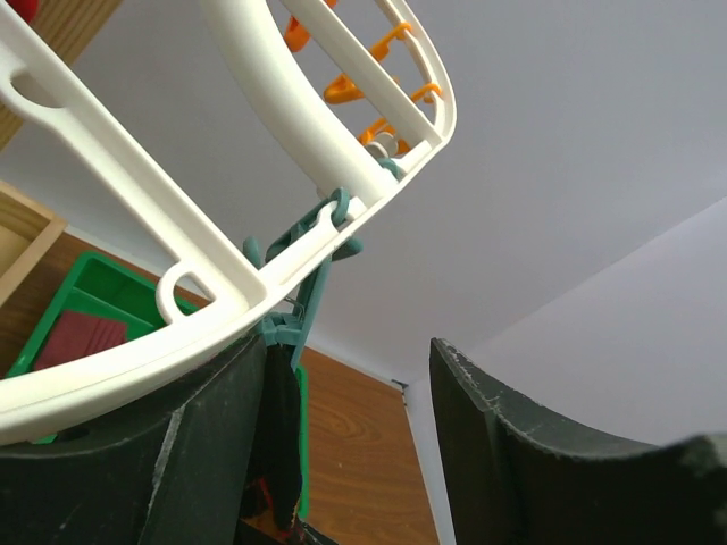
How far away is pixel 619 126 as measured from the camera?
0.699 meters

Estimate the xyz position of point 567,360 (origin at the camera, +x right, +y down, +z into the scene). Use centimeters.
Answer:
(40.8, 17.5, 91.5)

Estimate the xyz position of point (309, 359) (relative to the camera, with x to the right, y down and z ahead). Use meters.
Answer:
(-0.120, 0.163, 0.868)

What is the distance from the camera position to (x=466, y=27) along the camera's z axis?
0.553 metres

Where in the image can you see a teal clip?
[304, 283]

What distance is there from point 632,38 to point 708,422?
609 millimetres

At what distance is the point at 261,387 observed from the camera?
14.4cm

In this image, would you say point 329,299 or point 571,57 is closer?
point 571,57

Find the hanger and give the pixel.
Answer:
[114,170]

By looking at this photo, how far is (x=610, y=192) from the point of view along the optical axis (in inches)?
31.28

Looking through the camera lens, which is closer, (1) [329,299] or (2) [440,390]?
(2) [440,390]

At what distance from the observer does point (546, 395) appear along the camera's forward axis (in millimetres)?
911

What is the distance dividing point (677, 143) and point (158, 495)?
91.1cm

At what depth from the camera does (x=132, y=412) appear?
0.277 feet

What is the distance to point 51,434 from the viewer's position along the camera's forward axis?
77 mm

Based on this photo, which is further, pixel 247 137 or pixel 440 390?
pixel 247 137

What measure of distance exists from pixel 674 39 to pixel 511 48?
0.241m

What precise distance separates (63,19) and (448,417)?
0.463 m

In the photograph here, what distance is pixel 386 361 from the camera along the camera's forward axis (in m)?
1.039
